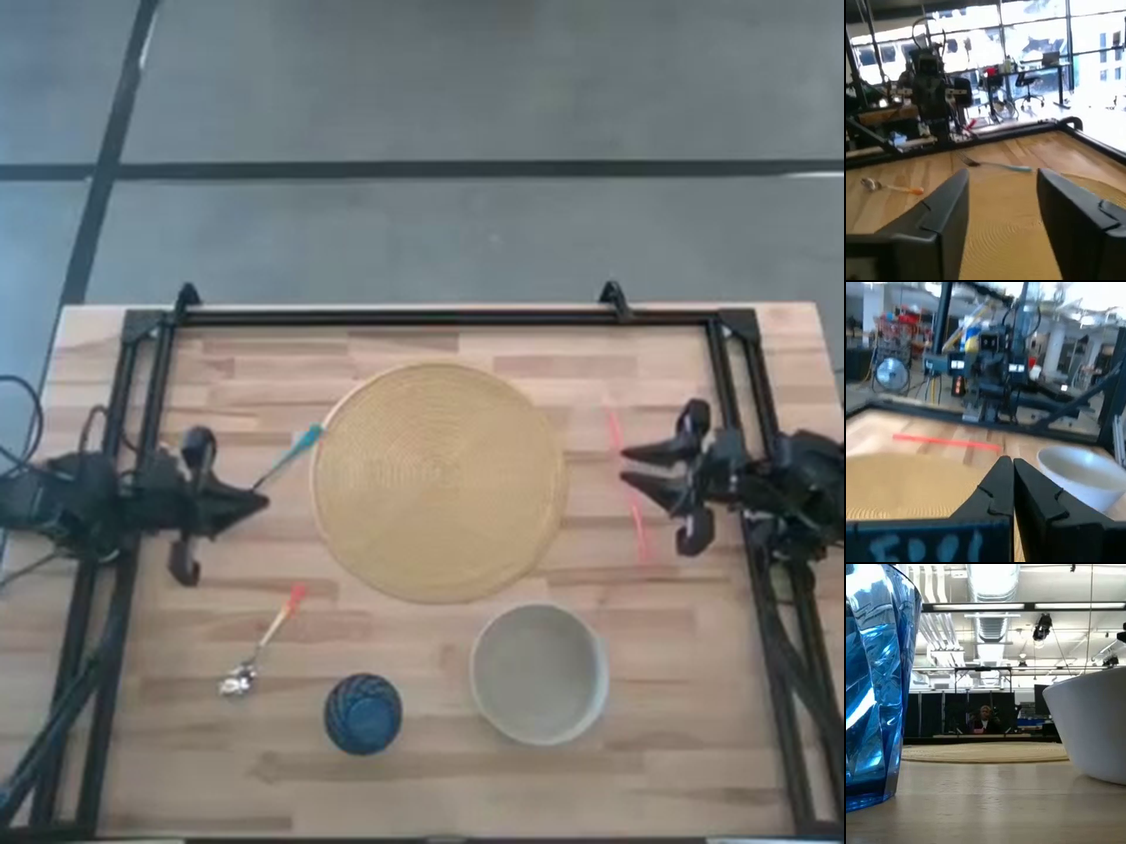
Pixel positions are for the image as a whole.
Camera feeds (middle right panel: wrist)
> gap between jaw tips and the stick at (948,441) (centimetres)?
Approximately 35.4 cm.
